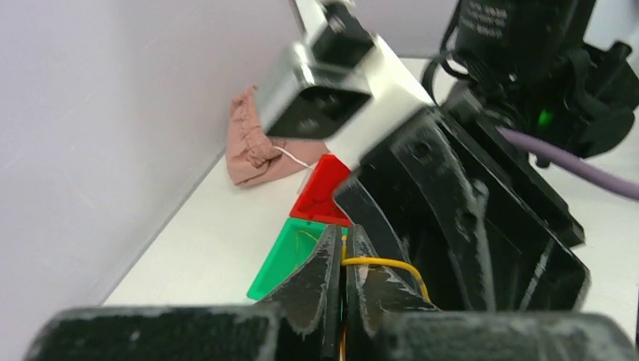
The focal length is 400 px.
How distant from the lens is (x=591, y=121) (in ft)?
0.746

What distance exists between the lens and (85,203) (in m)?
0.645

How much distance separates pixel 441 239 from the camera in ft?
0.587

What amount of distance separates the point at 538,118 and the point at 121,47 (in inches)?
24.72

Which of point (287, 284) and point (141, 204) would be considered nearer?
point (287, 284)

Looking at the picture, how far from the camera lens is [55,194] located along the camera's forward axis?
1.995 ft

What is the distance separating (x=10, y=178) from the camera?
0.561 m

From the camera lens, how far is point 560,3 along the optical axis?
17.9cm

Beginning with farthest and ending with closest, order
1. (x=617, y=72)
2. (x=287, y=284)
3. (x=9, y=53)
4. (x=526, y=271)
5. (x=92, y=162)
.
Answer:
(x=92, y=162) → (x=9, y=53) → (x=617, y=72) → (x=526, y=271) → (x=287, y=284)

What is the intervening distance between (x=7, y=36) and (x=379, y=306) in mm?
644

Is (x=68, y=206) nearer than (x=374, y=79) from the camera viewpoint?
No

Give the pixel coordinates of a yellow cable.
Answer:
(387, 262)

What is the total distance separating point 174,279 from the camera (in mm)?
654

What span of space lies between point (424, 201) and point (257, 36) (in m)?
0.799

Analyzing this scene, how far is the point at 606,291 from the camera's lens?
1.434 ft

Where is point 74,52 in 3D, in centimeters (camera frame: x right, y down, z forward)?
(-34.7, -18.2, 59.8)

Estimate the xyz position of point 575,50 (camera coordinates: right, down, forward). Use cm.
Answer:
(14.5, -7.3, 21.6)

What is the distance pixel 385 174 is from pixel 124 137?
60.8cm
